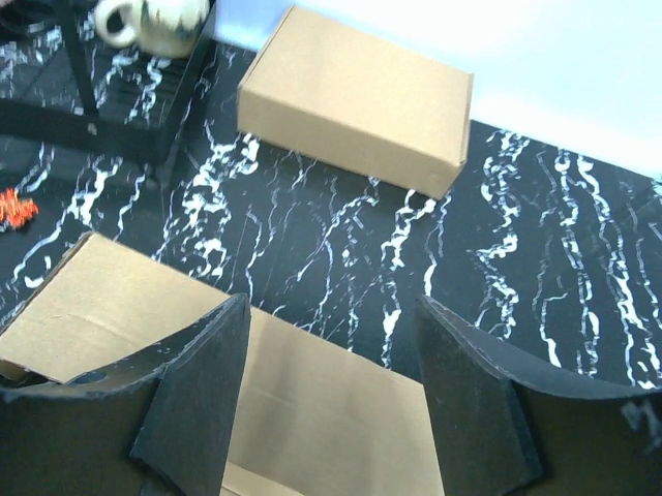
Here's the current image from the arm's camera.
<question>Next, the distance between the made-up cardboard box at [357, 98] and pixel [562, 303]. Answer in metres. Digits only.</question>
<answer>0.328</answer>
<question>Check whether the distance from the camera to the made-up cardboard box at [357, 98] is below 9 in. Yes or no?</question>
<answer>no</answer>
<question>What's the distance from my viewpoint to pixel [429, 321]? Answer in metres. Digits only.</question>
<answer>0.127</answer>
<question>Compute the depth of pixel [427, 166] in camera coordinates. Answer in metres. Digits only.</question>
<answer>0.454</answer>
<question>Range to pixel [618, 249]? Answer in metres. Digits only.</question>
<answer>0.518</answer>
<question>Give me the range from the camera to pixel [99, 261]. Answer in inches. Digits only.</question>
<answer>6.8</answer>
